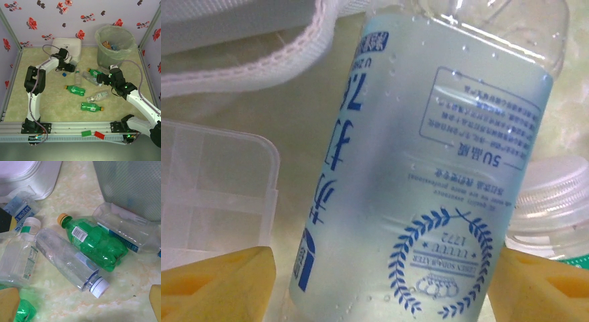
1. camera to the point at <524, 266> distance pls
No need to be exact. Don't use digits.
Three inches
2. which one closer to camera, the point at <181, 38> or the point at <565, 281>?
The point at <565, 281>
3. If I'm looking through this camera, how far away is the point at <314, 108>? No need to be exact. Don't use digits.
Four inches
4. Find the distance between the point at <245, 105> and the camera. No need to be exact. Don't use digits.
Four inches
